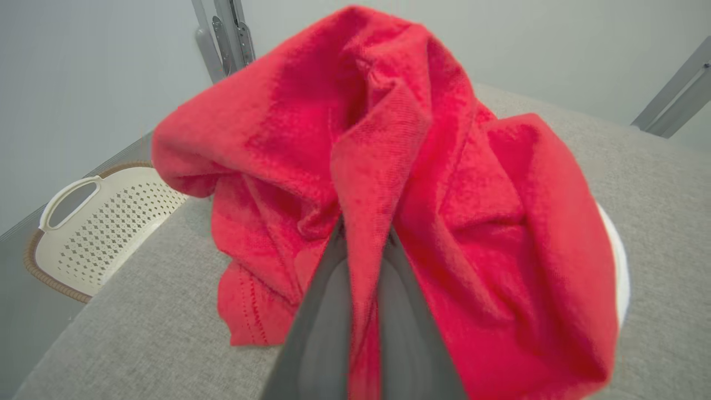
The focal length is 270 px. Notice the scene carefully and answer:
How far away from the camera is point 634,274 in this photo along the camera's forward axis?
16.7cm

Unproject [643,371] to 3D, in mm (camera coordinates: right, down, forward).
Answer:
(151, 95, 132)

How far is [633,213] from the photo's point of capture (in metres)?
0.199

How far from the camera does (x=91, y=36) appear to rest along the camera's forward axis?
1.501ft

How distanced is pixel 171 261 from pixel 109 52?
1.840ft

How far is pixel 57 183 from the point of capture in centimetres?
49.1

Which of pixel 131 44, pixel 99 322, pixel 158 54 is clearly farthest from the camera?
pixel 158 54

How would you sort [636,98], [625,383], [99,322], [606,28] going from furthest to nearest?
1. [636,98]
2. [606,28]
3. [99,322]
4. [625,383]

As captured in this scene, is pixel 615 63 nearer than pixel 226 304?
No

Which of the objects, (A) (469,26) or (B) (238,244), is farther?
(A) (469,26)

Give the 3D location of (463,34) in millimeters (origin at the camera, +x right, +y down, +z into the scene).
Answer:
(219, -320, 545)

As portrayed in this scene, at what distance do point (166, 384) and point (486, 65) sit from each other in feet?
2.216

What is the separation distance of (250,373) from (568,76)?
67.9cm

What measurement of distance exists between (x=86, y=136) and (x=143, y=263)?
0.525m

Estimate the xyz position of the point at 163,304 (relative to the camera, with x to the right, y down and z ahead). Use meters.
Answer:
(-0.117, 0.069, 0.160)

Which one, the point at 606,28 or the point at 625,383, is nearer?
the point at 625,383

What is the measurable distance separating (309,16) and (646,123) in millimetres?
755

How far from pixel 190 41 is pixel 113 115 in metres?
0.263

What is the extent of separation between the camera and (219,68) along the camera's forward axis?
0.749 m

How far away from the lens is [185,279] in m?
0.170

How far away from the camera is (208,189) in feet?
0.550

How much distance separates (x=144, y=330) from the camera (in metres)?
0.151

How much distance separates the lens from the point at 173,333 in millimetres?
149
